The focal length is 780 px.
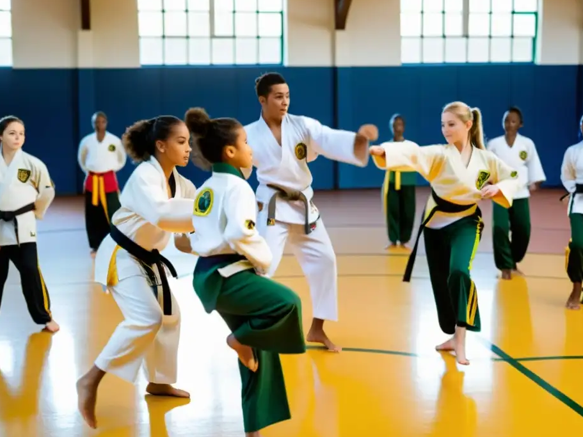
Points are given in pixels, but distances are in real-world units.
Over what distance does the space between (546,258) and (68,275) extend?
4.54 m

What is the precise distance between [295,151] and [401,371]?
1356mm

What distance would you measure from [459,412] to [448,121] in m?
1.63

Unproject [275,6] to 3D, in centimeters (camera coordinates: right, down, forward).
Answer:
(-30, -399, 1465)

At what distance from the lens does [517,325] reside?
203 inches

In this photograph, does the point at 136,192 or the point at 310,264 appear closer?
the point at 136,192

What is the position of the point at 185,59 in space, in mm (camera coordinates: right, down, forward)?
(-1979, -2987, 14676)

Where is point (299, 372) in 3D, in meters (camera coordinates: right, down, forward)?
(0.04, 0.83, 4.26)

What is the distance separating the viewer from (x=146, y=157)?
11.8ft

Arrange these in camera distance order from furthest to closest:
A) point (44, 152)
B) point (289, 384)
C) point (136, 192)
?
point (44, 152) > point (289, 384) > point (136, 192)

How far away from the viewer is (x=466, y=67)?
1506cm

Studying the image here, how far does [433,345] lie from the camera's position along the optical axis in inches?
185

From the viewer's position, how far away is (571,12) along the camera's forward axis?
49.4 feet

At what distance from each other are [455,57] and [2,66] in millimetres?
8481

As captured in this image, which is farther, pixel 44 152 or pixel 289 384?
pixel 44 152

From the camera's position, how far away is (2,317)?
553cm

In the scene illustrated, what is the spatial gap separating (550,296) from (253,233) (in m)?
3.74

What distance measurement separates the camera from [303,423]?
3.52 m

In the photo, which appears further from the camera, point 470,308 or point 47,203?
point 47,203

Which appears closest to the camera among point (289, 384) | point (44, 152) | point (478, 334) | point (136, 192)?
point (136, 192)

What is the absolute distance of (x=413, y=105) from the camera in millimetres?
15152

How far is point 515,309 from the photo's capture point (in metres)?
5.59

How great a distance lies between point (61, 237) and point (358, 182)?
7250mm
